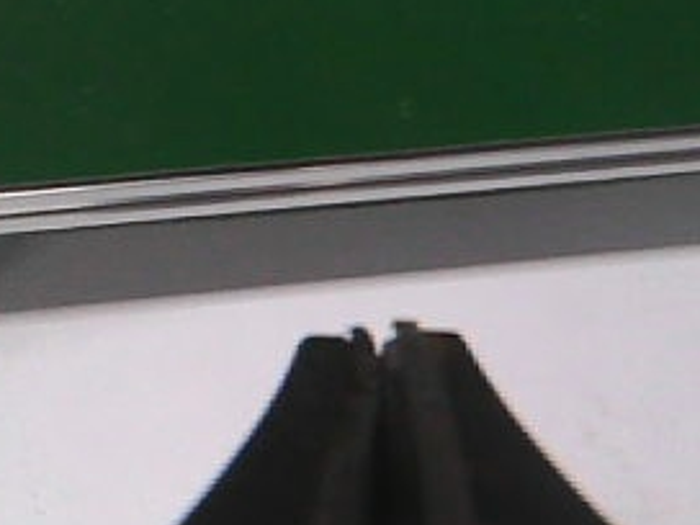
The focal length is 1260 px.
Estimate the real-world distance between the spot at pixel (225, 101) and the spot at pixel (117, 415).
9.4 centimeters
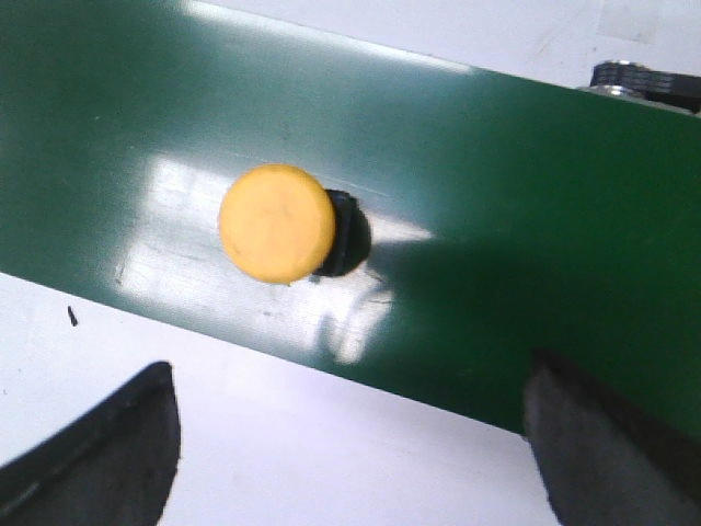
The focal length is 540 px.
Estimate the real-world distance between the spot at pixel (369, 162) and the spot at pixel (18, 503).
19.5 centimeters
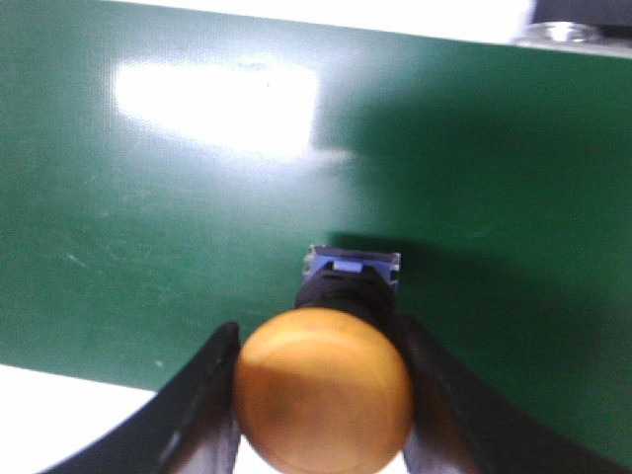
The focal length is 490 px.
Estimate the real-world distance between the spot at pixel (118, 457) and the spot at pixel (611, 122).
17.2 centimeters
